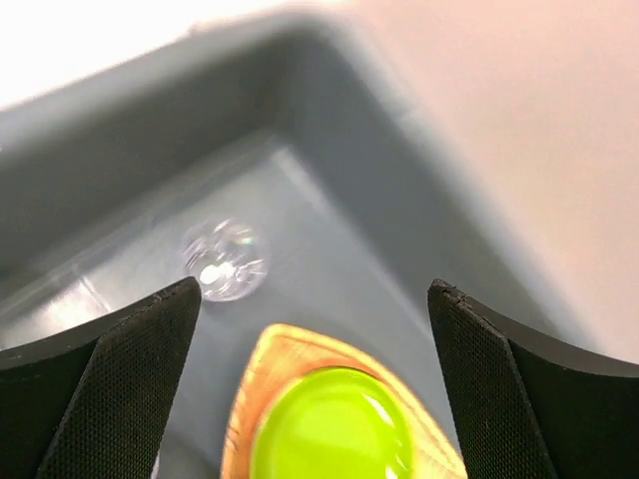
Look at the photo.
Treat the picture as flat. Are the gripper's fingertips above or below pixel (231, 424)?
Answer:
above
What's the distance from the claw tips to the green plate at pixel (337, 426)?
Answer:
9.7 in
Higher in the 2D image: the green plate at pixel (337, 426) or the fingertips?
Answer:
the fingertips
